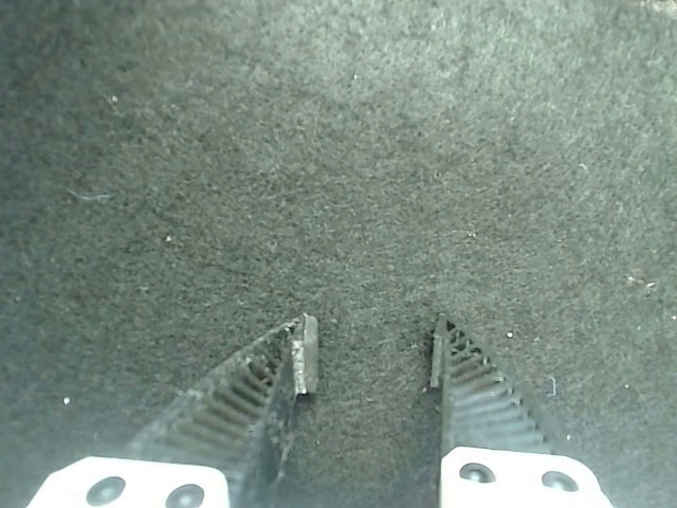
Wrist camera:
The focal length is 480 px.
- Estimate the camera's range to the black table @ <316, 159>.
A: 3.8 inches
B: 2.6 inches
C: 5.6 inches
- C
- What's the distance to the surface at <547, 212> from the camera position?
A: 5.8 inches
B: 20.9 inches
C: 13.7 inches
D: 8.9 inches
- A
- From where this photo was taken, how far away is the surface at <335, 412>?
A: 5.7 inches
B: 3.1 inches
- A
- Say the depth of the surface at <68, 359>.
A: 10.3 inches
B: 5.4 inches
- B
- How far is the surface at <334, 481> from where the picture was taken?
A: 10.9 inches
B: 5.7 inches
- B
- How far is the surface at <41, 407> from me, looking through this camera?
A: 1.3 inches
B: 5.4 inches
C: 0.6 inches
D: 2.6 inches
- B
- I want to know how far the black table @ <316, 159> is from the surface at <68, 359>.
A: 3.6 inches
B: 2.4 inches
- A
